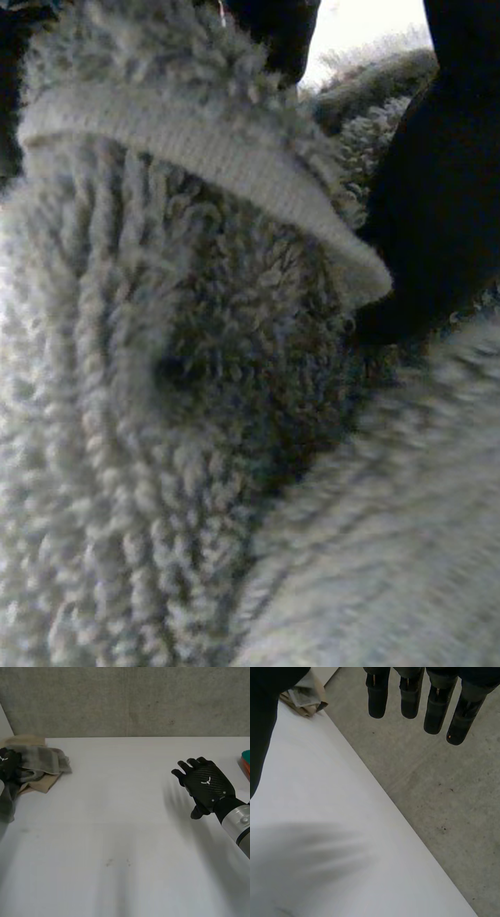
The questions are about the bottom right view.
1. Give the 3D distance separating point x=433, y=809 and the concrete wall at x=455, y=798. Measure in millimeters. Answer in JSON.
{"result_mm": 70}
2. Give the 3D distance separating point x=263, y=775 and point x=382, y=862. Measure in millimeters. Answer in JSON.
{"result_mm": 228}
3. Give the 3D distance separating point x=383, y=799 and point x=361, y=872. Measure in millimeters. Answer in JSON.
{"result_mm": 350}
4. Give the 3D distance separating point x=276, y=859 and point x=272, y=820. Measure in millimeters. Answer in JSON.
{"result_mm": 49}
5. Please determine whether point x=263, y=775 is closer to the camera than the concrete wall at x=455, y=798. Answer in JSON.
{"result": true}
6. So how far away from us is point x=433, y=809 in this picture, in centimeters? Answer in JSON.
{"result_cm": 63.5}
